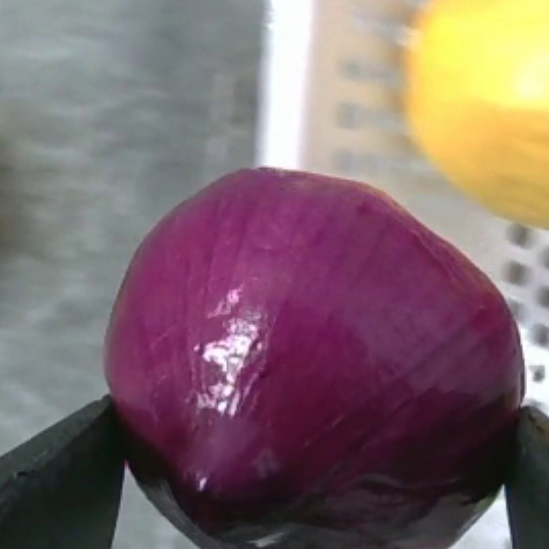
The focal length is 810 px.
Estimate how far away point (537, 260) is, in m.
0.246
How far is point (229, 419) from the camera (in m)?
0.118
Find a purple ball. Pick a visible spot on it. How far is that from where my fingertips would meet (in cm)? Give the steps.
Where the fingertips would meet: pixel (311, 424), depth ≈ 14.9 cm
Purple ball: pixel (311, 350), depth ≈ 11.8 cm
Forward = object depth - fingertip depth = 11.8 - 14.9 = -3.1 cm
Right of the fingertips ≈ 0.1 cm
Down from the fingertips ≈ -1.5 cm
Distance = √(forward² + right² + down²) = √((-3.1)² + 0.1² + (-1.5)²) = 3.4 cm
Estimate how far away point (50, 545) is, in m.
0.111
